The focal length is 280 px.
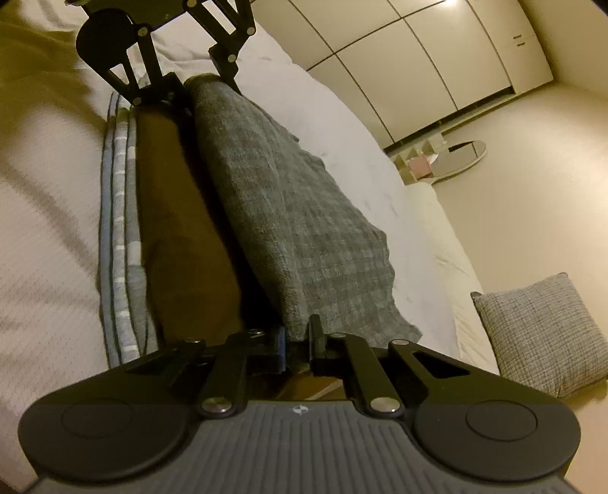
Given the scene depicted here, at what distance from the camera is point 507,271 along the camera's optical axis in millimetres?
879

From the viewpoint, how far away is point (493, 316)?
626mm

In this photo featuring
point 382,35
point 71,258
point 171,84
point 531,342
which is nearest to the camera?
point 71,258

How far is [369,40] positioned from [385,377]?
2118 mm

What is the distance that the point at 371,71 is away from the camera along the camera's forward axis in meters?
1.60

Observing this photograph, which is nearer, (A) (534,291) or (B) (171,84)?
(B) (171,84)

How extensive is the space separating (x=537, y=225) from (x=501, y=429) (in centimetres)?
127.3

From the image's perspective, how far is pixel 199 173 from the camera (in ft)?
0.52

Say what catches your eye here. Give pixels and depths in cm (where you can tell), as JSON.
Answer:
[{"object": "grey checked cushion", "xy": [543, 334], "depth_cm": 51.5}, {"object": "white textured bedcover", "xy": [46, 266]}, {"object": "blue-and-white striped fabric", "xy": [118, 213]}, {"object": "brown folded cloth", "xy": [179, 228], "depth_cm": 14.3}, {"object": "round mirror", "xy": [462, 152]}]

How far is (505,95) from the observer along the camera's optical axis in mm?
1498

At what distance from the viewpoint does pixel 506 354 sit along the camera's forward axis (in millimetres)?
556

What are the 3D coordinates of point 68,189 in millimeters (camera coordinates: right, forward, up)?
(-141, 120, 42)

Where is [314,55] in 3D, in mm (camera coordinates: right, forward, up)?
(53, 1581, 1411)

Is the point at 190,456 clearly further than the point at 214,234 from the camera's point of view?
No

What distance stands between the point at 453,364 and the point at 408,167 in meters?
1.70

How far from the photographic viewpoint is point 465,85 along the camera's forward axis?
152.7cm

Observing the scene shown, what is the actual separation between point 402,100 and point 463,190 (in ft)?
2.96

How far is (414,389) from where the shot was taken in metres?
0.06
